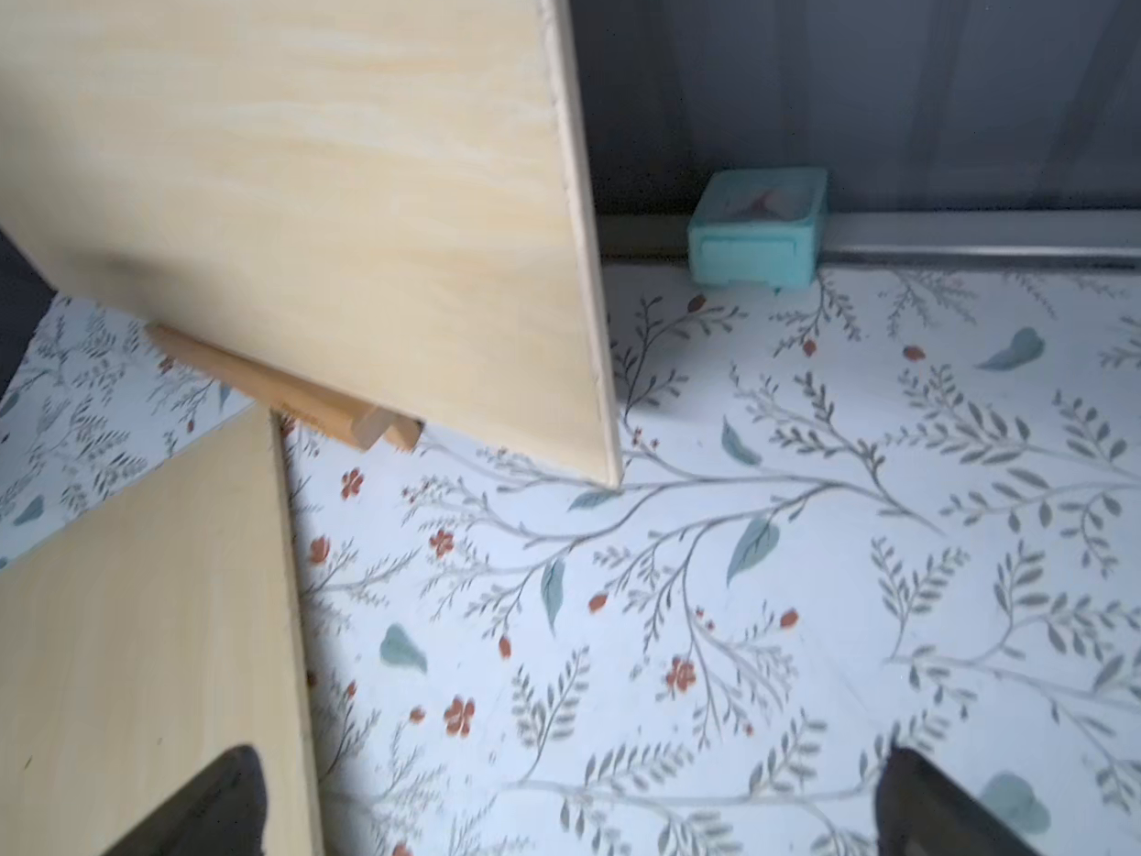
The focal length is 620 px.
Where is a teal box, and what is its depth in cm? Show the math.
Position in the image: (760, 213)
Edge pixels: (688, 228), (821, 228)
Apparent span = 821 - 688 = 133 px
True span ~ 6.0 cm
Distance = focal length * true span / apparent span = 620 * 6.0 / 133 = 28.0 cm
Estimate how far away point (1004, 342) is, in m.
0.27
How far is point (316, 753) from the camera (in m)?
0.32
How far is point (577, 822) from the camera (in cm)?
26.1
